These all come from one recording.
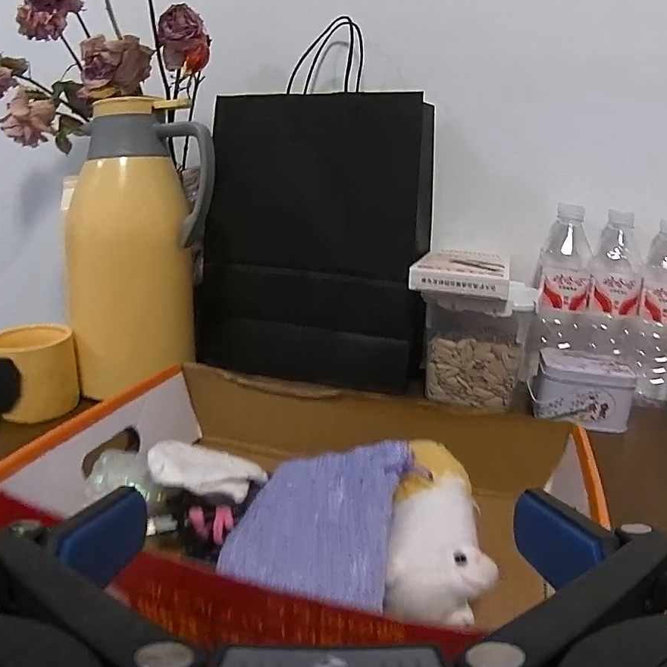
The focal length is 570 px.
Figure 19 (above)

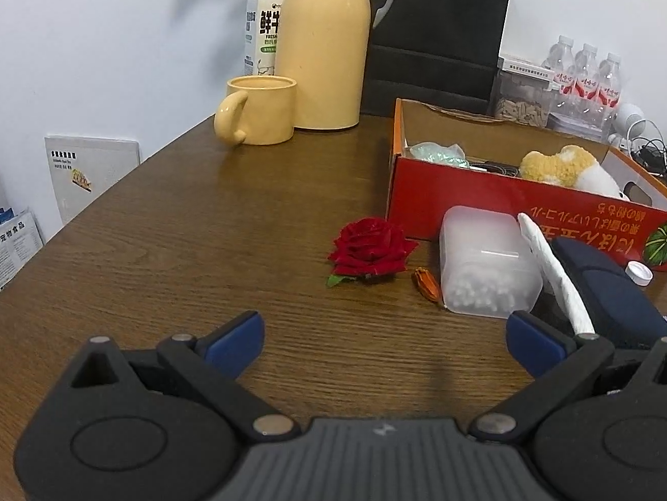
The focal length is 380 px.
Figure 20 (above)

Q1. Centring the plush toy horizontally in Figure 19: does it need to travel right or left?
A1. left

